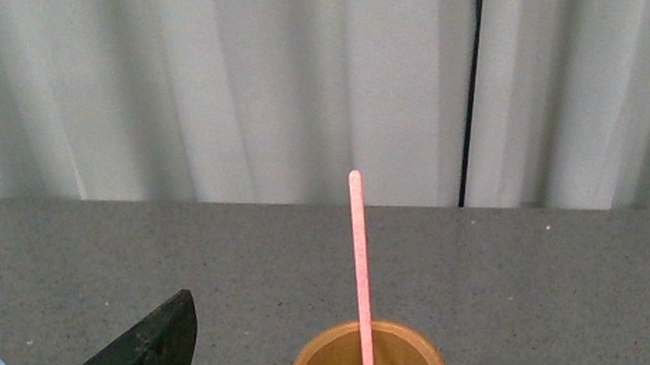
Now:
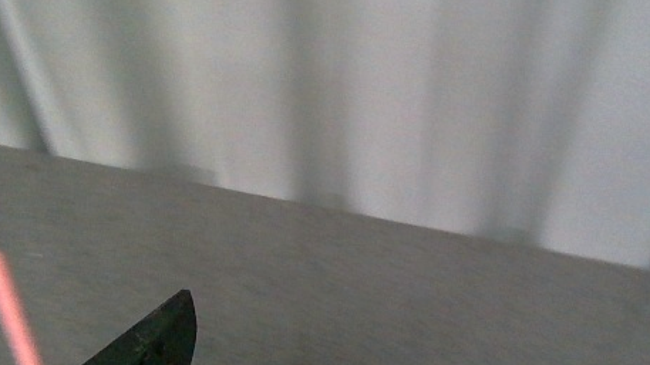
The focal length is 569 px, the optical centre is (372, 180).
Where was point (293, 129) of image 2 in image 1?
[133, 132]
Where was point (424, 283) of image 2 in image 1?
[251, 238]
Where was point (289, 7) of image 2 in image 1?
[110, 24]
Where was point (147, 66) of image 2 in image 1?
[2, 96]
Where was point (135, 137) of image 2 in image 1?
out of view
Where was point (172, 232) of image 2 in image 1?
[30, 232]
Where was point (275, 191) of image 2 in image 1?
[127, 192]
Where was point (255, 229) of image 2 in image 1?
[107, 221]
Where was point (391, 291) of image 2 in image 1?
[222, 247]
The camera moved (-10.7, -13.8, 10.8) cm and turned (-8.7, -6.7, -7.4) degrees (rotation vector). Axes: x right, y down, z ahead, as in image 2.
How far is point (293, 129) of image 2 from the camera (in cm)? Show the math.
Same point in image 1: (133, 132)
Lens distortion: small
Corrected for the turn = (133, 132) rotated by (8.7, 6.7, 7.4) degrees = (216, 21)
Disparity in y = 21 − 129 = -108 px
Pixels from centre = 21 − 180 = -159 px
Depth = (focal length × move down − pixels from centre × move ahead) ÷ disparity = (569 × (-13.8) − (-159) × 10.8) ÷ (-108) = (-7852.2 − (-1717.2)) ÷ (-108) = -6135 ÷ (-108) = 56.8 cm
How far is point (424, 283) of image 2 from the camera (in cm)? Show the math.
Same point in image 1: (251, 238)
Lens distortion: small
Corrected for the turn = (251, 238) rotated by (8.7, 6.7, 7.4) degrees = (319, 140)
Disparity in y = 140 − 283 = -143 px
Pixels from centre = 140 − 180 = -40 px
Depth = (focal length × move down − pixels from centre × move ahead) ÷ disparity = (569 × (-13.8) − (-40) × 10.8) ÷ (-143) = (-7852.2 − (-432)) ÷ (-143) = -7420.2 ÷ (-143) = 51.9 cm
